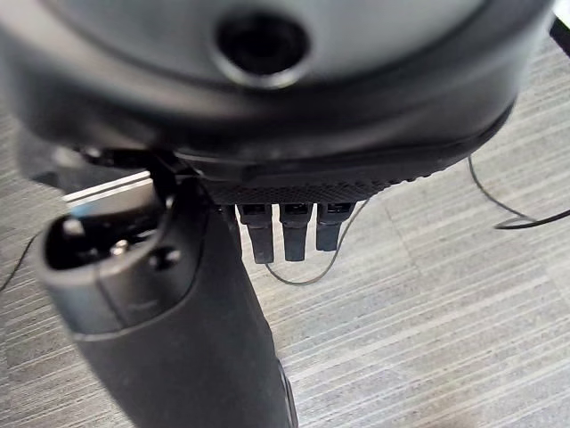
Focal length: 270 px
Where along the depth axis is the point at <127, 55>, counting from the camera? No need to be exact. 5 cm
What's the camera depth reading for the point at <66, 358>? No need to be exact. 75 cm
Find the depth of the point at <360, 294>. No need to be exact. 63 cm
